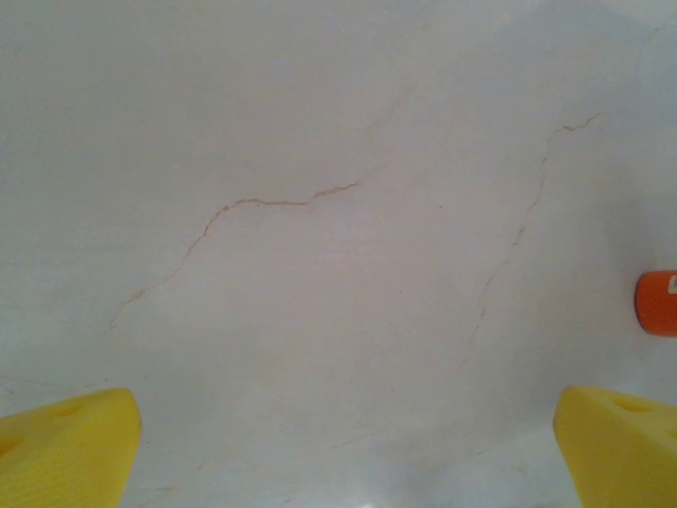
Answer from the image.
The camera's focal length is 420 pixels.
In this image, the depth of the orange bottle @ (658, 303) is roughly 12 in.
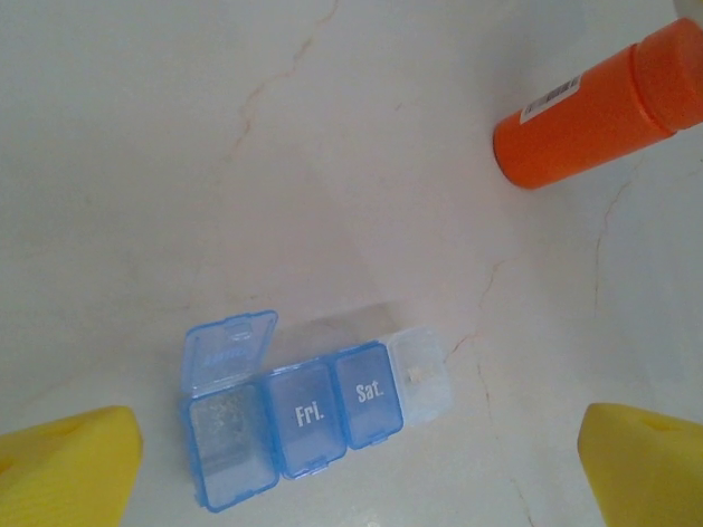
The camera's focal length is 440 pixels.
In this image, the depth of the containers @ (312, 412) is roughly 7 in.
